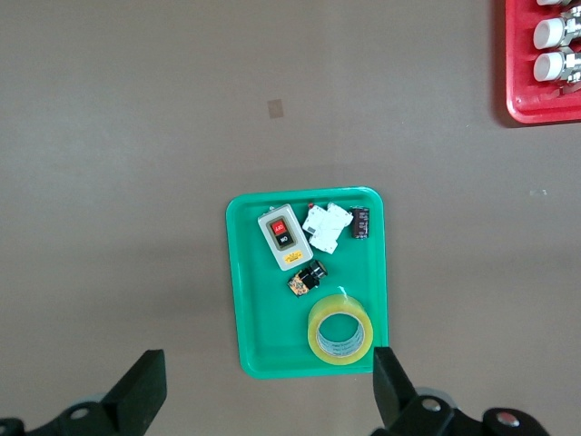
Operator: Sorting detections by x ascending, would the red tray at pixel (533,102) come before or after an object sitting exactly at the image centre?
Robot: after
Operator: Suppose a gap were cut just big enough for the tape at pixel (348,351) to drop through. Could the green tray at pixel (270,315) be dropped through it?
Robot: no
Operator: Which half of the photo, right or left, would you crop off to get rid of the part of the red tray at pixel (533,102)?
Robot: right
